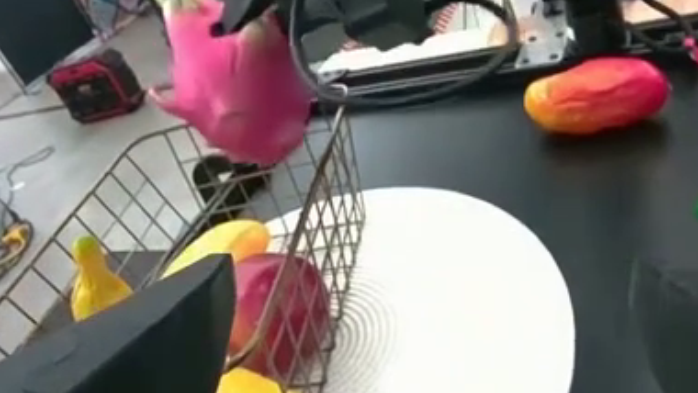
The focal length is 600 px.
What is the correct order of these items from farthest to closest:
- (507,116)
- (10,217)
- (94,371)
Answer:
(10,217) → (507,116) → (94,371)

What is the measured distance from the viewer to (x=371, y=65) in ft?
2.57

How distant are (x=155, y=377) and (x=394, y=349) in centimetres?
33.8

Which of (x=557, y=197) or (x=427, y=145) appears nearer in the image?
(x=557, y=197)

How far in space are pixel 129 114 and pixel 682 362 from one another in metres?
3.73

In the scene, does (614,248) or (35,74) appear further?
(35,74)

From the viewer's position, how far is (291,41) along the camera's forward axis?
1.212 feet

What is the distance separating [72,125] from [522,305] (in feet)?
12.65

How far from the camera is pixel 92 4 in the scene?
4.60 m

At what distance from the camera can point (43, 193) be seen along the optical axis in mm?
3066

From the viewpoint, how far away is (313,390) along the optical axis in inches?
15.81

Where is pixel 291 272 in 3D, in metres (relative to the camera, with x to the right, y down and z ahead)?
(-0.038, 0.051, 0.403)

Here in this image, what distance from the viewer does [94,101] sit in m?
3.59

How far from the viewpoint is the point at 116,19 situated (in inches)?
185.82

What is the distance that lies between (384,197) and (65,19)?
469.2 cm

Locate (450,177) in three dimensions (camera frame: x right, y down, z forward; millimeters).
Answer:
(94, -18, 540)

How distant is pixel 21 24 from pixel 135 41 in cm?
75.5

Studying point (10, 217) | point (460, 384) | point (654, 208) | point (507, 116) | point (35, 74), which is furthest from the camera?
point (35, 74)

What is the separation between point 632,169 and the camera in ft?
1.50

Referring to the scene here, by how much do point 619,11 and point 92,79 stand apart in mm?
3456

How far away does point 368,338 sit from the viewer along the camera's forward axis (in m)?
0.42

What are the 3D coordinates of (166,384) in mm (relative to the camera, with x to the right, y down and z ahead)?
(-24, 25, 82)

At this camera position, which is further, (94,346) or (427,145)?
(427,145)
